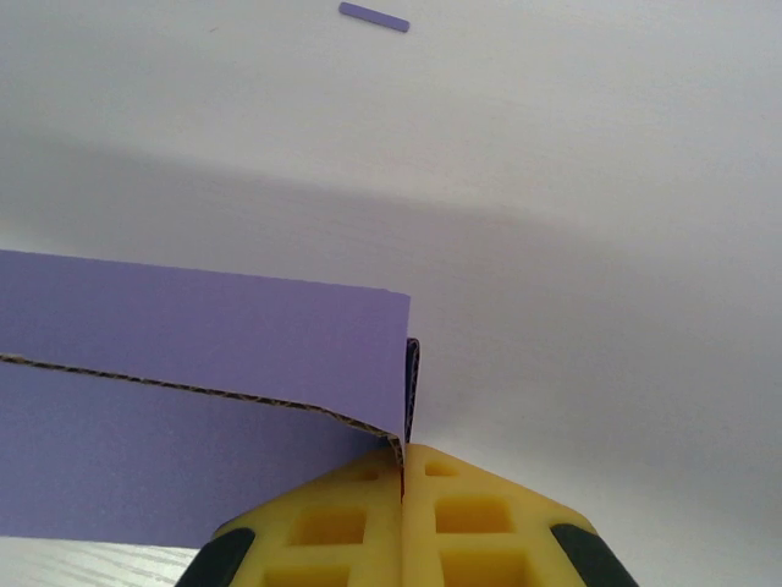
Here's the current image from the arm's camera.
For the fingers to point right at the strip seen at (x=373, y=18), the wrist-cam view says move up.
To be level with the strip seen at (x=373, y=18), the gripper must still advance 20 cm.
The strip seen at (x=373, y=18) is positioned to the gripper's left.
